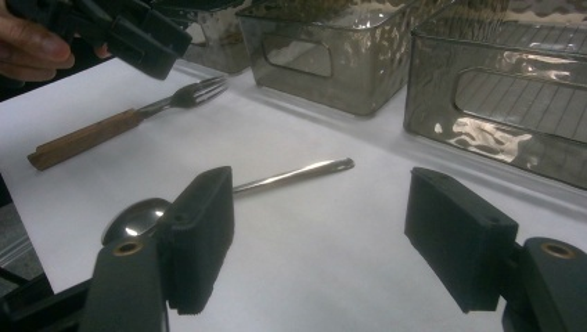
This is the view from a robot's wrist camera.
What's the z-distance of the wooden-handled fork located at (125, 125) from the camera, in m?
0.308 meters
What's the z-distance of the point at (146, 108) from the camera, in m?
0.326 meters
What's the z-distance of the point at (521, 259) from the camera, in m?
0.065 meters
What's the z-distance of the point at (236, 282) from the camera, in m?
0.168 meters
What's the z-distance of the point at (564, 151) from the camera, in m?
0.169 meters
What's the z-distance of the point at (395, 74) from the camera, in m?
0.262 meters
